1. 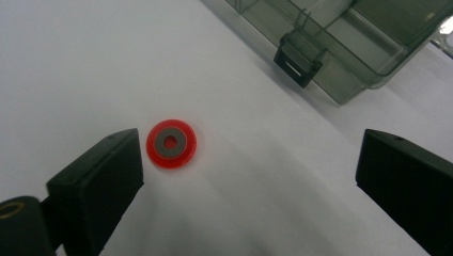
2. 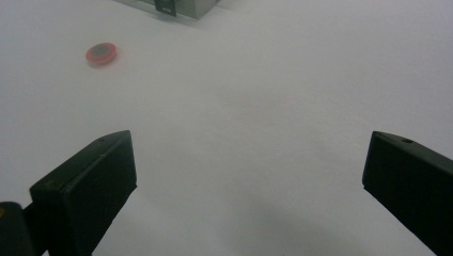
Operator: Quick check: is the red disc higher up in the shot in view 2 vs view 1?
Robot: yes
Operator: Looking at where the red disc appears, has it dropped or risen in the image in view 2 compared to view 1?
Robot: risen
